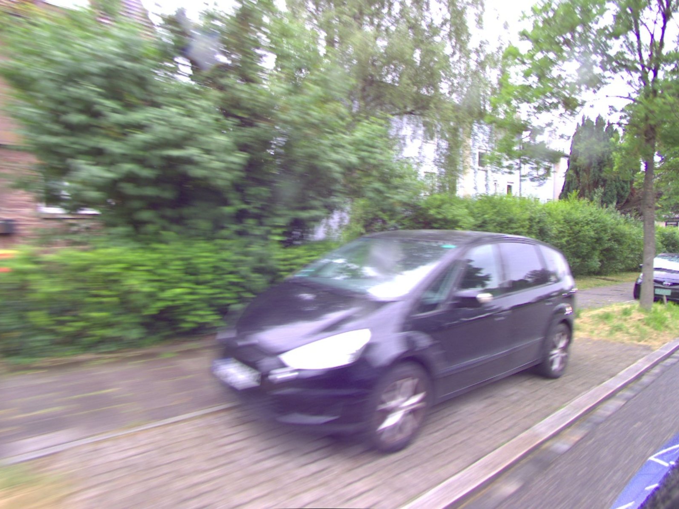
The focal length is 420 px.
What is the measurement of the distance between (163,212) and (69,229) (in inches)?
56.8

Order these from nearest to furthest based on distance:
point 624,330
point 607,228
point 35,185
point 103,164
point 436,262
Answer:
point 436,262 < point 103,164 < point 35,185 < point 624,330 < point 607,228

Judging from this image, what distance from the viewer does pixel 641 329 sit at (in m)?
7.70

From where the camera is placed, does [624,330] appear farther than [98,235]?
Yes

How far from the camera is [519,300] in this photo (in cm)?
411

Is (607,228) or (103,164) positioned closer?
(103,164)

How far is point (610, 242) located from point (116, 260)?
74.9 feet

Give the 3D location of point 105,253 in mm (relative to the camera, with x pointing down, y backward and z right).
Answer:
(-13, -5037, -2862)

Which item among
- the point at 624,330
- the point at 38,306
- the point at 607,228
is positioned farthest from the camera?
the point at 607,228

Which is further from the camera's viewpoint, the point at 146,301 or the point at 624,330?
the point at 624,330

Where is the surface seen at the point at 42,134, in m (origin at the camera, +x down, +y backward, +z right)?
(-1.46, -5.17, -3.75)

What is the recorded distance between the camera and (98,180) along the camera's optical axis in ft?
15.5

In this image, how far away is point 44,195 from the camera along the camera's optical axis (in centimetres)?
566

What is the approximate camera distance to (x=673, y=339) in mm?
7293

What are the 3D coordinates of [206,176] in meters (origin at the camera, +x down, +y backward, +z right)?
(-0.93, -5.15, -1.65)

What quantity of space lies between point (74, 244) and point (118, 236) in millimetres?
1156

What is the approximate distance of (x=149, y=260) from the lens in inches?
207

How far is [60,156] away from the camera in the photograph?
5.57 m

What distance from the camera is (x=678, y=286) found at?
39.7 ft

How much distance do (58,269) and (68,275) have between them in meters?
0.17

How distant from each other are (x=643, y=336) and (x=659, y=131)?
444 centimetres

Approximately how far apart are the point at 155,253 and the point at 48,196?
6.29 feet

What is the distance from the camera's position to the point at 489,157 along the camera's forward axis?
995cm
